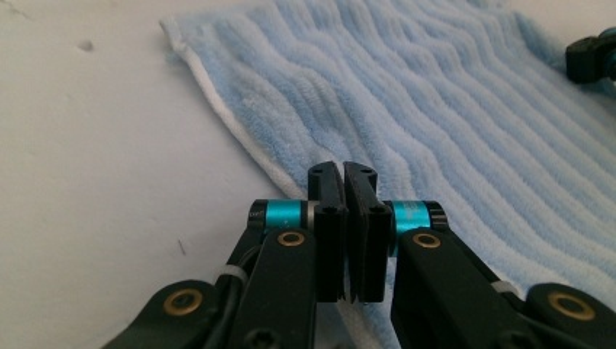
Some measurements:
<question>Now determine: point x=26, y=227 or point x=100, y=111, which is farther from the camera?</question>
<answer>point x=100, y=111</answer>
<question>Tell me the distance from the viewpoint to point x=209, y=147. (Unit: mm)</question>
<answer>124</answer>
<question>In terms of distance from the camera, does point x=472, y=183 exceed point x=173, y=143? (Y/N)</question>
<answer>Y</answer>
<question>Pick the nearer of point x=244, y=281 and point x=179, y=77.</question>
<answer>point x=244, y=281</answer>
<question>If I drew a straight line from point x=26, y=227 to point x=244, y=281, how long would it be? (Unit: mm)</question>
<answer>77</answer>
